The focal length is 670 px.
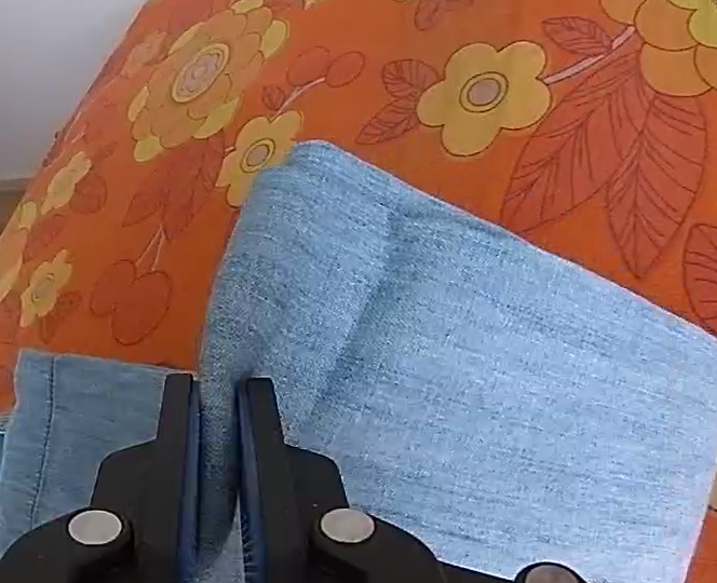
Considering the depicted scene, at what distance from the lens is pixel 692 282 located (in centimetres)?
22.3

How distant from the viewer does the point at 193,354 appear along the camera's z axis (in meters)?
0.339

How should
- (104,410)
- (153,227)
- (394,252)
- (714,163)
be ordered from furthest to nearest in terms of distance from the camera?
(153,227)
(104,410)
(714,163)
(394,252)

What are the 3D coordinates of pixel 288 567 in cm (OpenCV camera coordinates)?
(-0.7, 3.3, 7.5)

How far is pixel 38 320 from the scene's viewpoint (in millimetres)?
446

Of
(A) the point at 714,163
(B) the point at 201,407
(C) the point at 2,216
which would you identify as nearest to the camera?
(B) the point at 201,407

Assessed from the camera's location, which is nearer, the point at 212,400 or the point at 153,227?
the point at 212,400

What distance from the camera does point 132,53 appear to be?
2.002ft

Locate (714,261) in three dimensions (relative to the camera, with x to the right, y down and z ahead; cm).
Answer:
(13.3, -0.7, 22.2)

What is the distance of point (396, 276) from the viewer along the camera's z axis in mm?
137

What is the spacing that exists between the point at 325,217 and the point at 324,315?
0.066 ft

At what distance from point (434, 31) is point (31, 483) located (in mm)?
326

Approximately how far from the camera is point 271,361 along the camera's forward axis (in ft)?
0.404

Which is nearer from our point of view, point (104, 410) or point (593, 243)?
point (593, 243)

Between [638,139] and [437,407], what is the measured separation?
0.188 meters

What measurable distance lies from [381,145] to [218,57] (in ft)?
0.725

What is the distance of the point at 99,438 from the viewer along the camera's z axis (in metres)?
0.280

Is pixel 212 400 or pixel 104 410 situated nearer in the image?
pixel 212 400

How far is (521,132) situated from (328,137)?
117mm

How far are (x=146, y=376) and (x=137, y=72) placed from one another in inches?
15.70

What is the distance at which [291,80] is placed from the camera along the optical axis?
418 mm

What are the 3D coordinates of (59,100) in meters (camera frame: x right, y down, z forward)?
(-0.489, -0.316, 0.994)

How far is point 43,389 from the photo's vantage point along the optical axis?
0.299 meters
